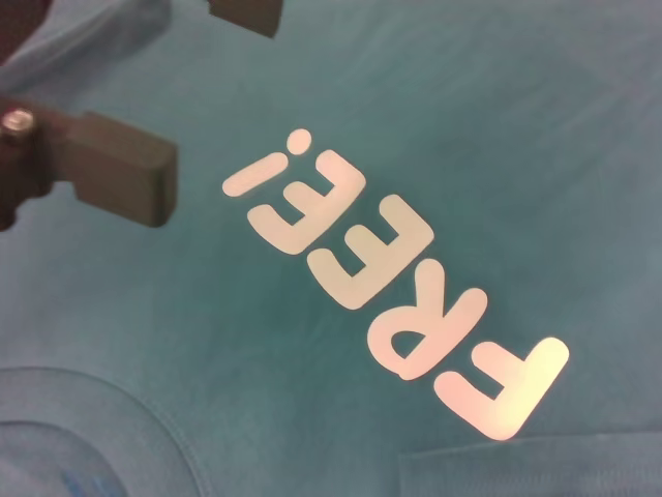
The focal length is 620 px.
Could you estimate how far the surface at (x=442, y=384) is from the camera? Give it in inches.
9.8 inches
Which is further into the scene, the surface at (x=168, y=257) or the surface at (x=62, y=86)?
the surface at (x=62, y=86)
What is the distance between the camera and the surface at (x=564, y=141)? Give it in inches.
11.9 inches
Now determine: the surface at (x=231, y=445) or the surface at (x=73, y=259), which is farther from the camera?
the surface at (x=73, y=259)
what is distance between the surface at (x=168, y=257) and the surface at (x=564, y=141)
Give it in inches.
7.7 inches
